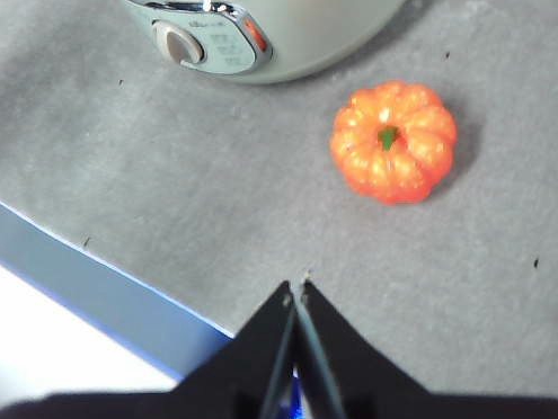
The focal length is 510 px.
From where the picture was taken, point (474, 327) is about 312 mm away.
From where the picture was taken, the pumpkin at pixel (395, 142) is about 317 mm away.
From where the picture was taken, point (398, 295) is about 334 mm away.
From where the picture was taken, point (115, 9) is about 530 mm away.
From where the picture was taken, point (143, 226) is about 427 mm away.
